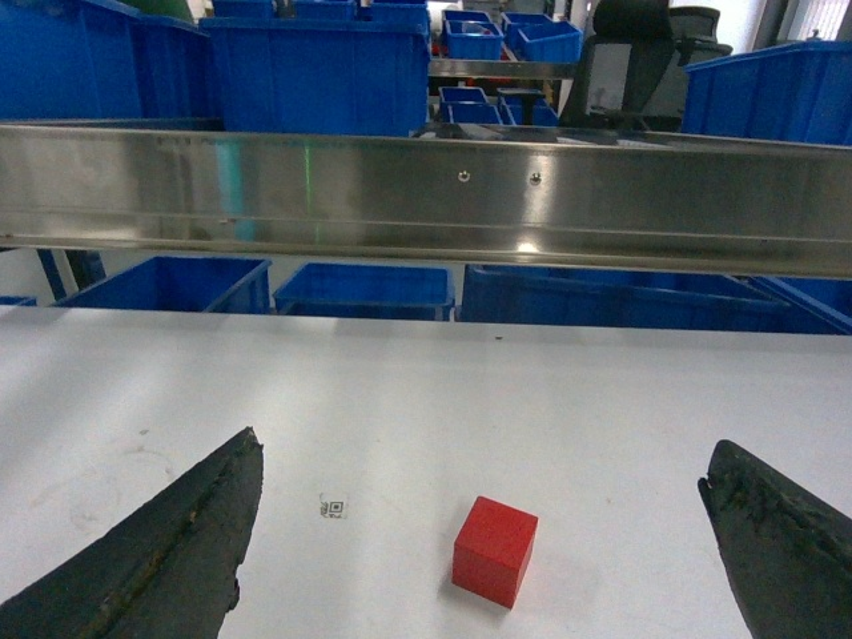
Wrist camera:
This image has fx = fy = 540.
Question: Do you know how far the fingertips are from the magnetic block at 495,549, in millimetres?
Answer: About 196 millimetres

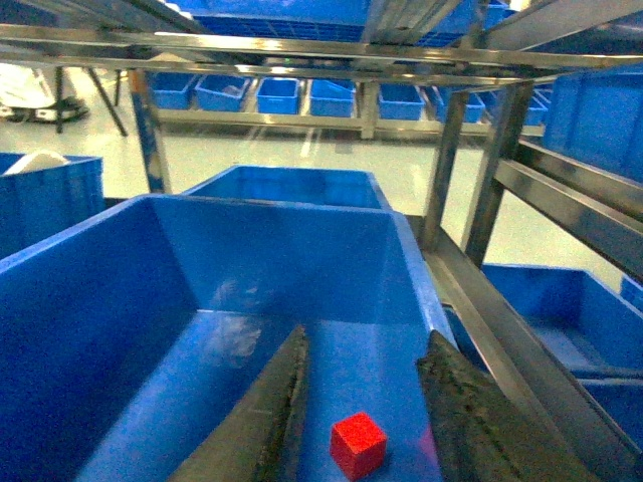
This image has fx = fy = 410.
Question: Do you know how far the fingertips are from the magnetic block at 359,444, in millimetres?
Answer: About 279 millimetres

